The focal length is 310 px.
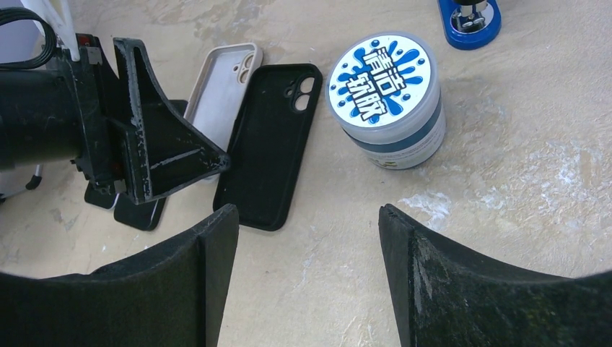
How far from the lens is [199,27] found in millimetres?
387

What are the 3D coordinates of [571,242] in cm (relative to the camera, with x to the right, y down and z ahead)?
(14.4, 3.5, 17.2)

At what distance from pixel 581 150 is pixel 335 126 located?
16.2 cm

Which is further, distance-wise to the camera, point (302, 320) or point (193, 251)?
point (302, 320)

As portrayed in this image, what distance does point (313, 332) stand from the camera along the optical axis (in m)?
0.222

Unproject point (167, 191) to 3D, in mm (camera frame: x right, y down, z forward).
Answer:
(-101, 9, 219)

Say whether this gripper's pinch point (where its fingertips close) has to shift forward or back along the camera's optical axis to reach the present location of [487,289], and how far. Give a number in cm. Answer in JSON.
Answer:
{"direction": "back", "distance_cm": 9.1}

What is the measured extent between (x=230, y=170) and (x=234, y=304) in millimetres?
118

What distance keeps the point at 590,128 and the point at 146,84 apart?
266mm

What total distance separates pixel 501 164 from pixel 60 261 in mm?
479

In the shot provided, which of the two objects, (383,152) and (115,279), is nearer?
(115,279)

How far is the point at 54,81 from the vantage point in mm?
181

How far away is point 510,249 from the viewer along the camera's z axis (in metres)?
0.184

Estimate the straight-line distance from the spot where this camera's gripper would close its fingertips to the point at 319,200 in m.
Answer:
0.099

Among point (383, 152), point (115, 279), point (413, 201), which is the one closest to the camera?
point (115, 279)

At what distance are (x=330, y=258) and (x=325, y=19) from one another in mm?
222

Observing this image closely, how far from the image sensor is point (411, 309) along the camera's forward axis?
10.2cm

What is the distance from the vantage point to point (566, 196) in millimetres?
179

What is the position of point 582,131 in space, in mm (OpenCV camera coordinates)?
(161, -28, 184)

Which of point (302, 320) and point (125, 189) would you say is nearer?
point (125, 189)

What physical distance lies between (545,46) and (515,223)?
120mm

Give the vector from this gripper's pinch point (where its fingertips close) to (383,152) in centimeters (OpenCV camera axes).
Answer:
(4.6, -3.1, 4.5)

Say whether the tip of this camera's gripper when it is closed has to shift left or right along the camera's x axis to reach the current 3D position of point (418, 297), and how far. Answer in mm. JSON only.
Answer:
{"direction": "right", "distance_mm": 34}

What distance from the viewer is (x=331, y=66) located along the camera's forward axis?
0.280 m

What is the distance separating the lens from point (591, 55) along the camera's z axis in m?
0.193

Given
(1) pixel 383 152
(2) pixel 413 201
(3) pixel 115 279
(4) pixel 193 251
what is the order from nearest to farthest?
(3) pixel 115 279 → (4) pixel 193 251 → (1) pixel 383 152 → (2) pixel 413 201

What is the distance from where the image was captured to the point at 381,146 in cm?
18.5
